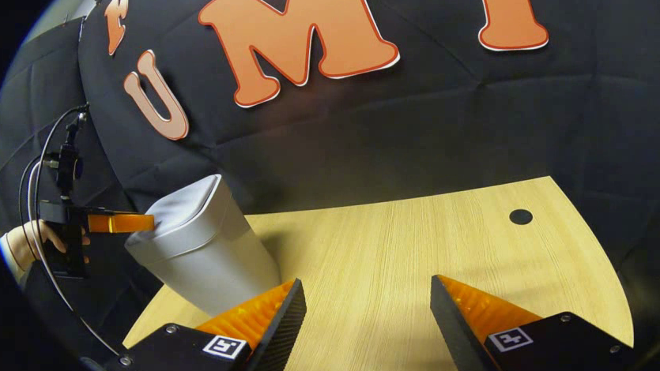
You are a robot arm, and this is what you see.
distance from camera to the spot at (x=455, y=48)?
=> 12.9 in
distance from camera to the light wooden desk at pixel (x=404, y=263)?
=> 17.2 in
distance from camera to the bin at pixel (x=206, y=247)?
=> 13.6 in
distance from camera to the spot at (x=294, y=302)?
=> 5.0 in
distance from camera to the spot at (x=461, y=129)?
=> 17.0 in
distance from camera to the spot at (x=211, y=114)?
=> 21.2 in
